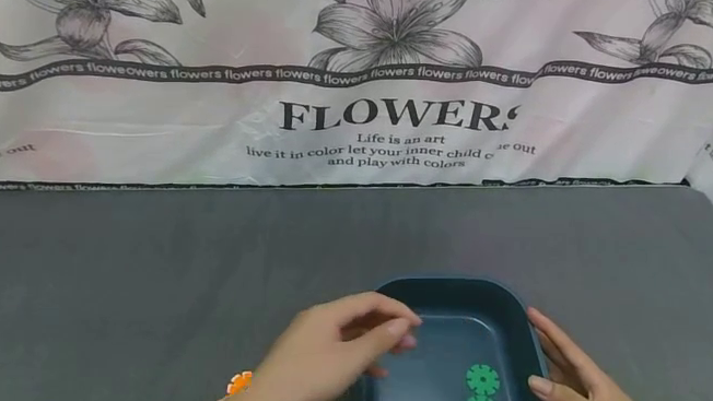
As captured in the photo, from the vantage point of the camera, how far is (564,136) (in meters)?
0.668

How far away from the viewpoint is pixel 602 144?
2.245 ft

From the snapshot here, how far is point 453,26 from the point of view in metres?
0.552

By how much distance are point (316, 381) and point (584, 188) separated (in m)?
0.534

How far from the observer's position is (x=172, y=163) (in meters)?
0.657

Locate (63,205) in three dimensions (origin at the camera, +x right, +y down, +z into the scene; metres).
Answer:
(-0.364, 0.006, 0.681)

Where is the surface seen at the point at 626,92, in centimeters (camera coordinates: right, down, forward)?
(33.2, -14.7, 62.8)

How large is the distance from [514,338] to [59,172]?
56.8 cm

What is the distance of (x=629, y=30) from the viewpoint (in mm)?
555

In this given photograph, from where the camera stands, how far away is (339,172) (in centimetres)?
69.7

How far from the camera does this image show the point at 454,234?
2.182 ft

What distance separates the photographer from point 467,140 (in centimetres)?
66.3

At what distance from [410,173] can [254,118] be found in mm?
220

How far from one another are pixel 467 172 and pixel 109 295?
1.485 ft

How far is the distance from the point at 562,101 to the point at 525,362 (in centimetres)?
33.4

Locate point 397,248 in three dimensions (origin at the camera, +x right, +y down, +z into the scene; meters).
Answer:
(0.050, 0.063, 0.644)

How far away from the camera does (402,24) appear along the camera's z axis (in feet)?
1.760
